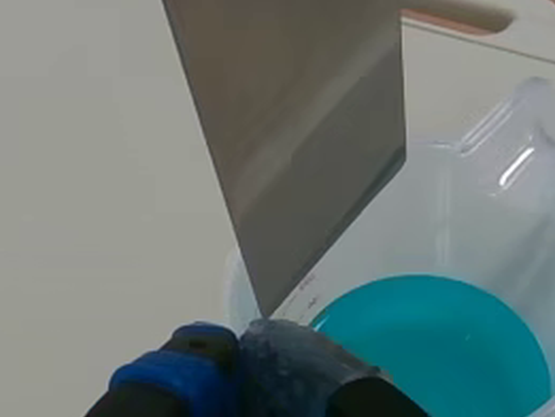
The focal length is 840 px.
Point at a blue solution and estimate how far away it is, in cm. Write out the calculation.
Location: (445, 337)
Edge pixels: (369, 283), (530, 412)
Size in the image = sqrt((530 - 369)**2 + (412 - 283)**2) = 206 px
Real size ~ 6.4 cm
Depth = focal length * real size / size in the image = 840 * 6.4 / 206 = 26.1 cm
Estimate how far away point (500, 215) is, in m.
0.237
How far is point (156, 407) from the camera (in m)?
0.102
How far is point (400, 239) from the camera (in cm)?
26.0
